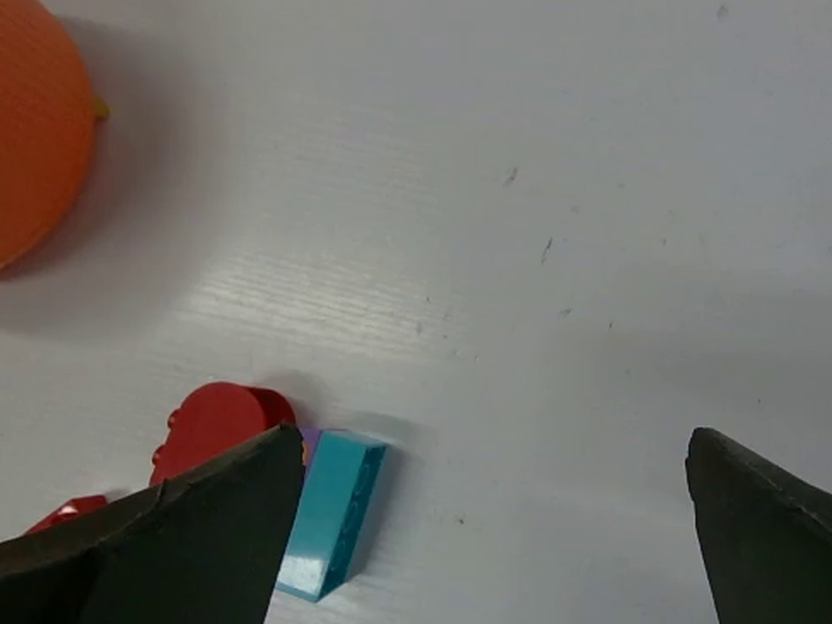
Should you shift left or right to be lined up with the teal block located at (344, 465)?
Left
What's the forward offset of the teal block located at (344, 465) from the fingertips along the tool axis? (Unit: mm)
54 millimetres
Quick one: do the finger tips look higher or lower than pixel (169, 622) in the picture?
Higher
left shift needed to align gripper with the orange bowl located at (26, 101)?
Yep
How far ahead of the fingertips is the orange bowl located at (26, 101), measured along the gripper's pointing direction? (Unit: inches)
6.2 inches
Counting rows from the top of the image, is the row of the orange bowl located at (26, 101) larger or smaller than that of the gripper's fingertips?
Smaller
